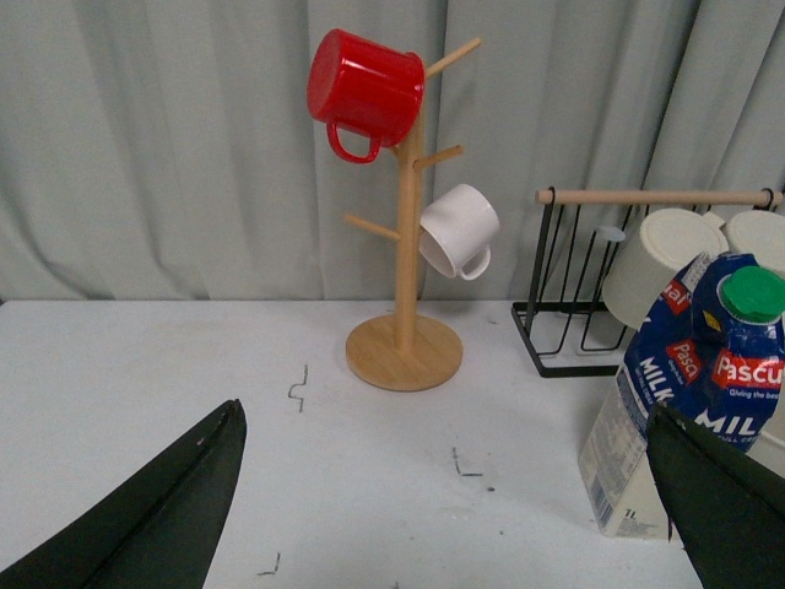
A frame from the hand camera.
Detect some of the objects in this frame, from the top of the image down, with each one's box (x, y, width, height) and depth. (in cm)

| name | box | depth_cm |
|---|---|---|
| red mug | [307, 28, 119, 135] | 34.7 |
| wooden mug tree | [345, 38, 136, 353] | 51.2 |
| white mug | [419, 184, 80, 96] | 45.3 |
| black dish rack | [511, 188, 272, 190] | 59.4 |
| white mug | [602, 209, 125, 121] | 42.1 |
| blue milk carton | [579, 254, 206, 283] | 27.8 |

